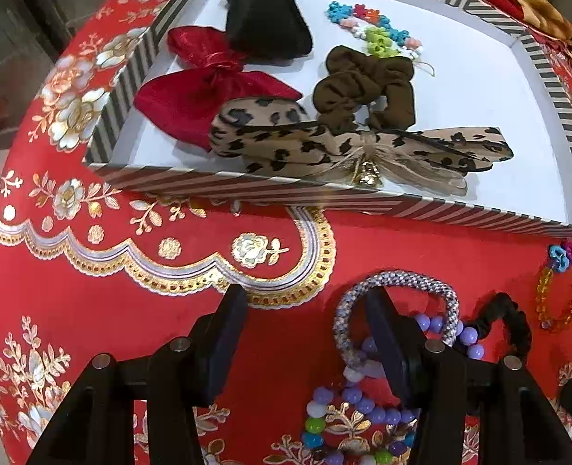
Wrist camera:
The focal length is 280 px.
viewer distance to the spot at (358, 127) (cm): 12.9
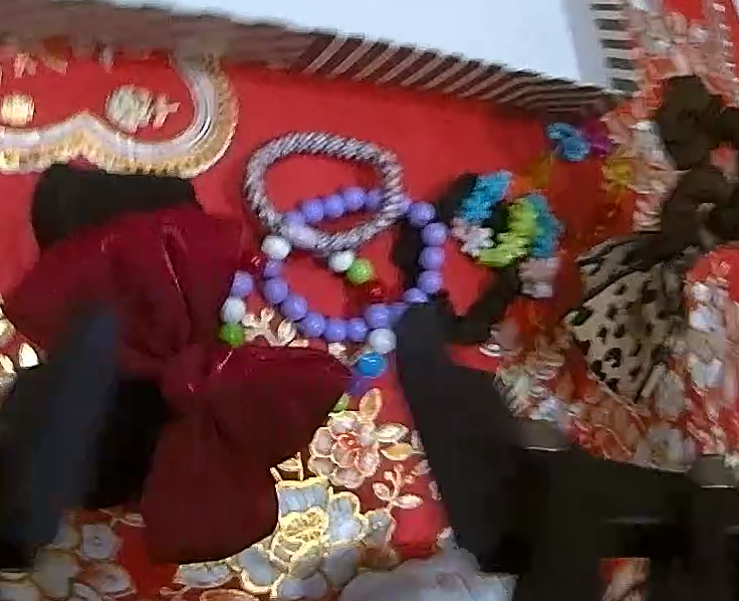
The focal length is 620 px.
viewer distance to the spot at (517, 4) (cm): 30.7
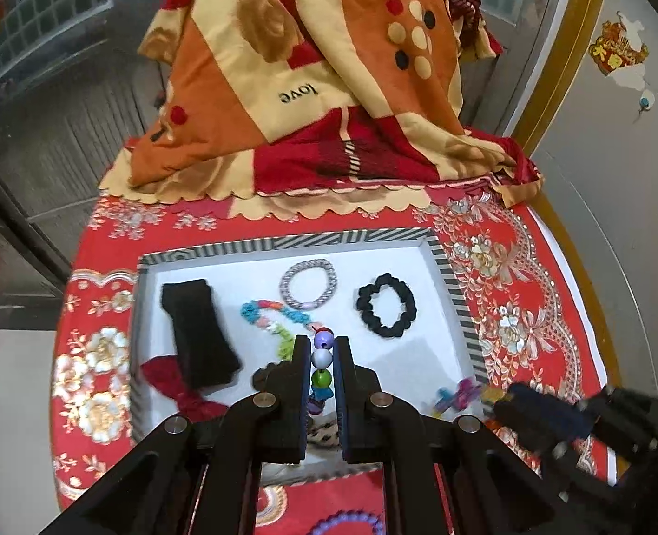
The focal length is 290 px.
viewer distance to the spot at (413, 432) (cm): 5.9
